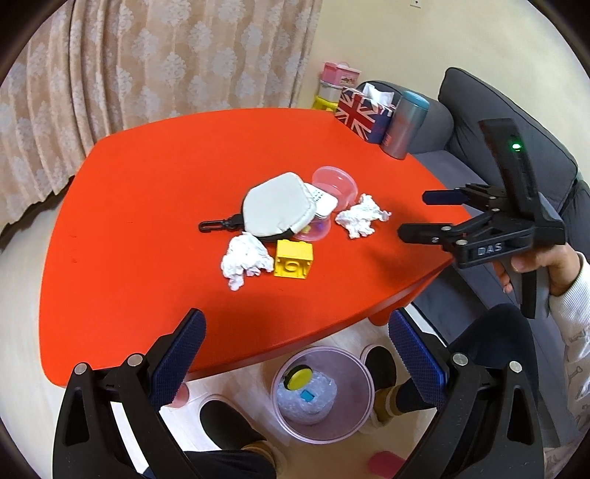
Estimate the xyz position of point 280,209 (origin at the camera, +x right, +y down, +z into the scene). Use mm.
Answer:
(-17, -40, 222)

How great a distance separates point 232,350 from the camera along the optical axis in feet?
0.54

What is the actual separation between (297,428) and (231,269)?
485mm

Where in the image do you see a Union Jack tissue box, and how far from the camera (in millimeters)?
(363, 114), 450 millimeters

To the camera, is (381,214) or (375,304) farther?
(381,214)

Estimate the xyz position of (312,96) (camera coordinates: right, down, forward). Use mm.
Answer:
(106, -1097, 1356)

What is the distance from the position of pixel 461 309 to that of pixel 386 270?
59.3 centimetres

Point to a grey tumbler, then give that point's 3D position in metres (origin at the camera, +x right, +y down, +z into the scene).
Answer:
(404, 125), at (0.229, -0.267, 0.396)

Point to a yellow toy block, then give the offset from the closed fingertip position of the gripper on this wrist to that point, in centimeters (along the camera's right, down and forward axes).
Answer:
(294,260), offset (-0.3, -2.5, 7.3)

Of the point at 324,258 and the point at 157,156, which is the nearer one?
the point at 324,258

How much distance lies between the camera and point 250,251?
0.20 m

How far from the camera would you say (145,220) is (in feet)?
0.74

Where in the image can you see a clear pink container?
(336, 182)

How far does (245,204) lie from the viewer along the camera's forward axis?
246 millimetres

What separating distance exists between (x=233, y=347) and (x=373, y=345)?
607 mm

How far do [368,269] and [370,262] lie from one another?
12 mm

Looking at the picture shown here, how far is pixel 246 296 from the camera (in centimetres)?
19.8

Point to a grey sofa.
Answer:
[544,147]

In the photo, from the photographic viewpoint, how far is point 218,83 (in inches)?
35.49

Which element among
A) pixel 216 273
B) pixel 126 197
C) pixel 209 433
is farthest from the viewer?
pixel 209 433

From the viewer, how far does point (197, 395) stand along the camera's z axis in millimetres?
479

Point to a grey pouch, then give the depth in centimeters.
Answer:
(278,210), 22.2 centimeters

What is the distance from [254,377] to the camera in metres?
0.55
